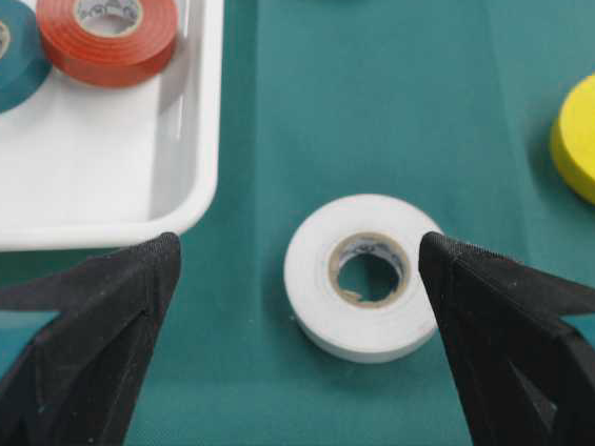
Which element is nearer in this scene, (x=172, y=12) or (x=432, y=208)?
(x=432, y=208)

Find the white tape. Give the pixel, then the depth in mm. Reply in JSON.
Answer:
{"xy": [364, 278], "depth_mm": 318}

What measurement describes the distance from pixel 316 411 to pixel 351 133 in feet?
0.47

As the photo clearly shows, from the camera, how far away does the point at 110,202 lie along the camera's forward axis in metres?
0.34

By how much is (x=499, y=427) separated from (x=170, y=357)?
206mm

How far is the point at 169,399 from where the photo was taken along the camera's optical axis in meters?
0.30

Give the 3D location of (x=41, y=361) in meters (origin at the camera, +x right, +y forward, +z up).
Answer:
(-0.037, 0.095, -0.020)

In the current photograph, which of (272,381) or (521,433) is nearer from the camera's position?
(521,433)

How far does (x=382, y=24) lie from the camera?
1.261 feet

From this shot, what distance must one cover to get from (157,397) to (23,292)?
195mm

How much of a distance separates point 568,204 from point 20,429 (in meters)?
0.30

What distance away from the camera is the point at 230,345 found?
0.31m

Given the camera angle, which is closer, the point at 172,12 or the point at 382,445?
the point at 382,445

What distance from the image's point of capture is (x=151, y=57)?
35.3 cm

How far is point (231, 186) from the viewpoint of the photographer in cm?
34.3

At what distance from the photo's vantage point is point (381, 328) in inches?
11.32

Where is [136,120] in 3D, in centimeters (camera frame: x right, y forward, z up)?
(-8.7, 36.2, 5.6)

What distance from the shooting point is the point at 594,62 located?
365mm
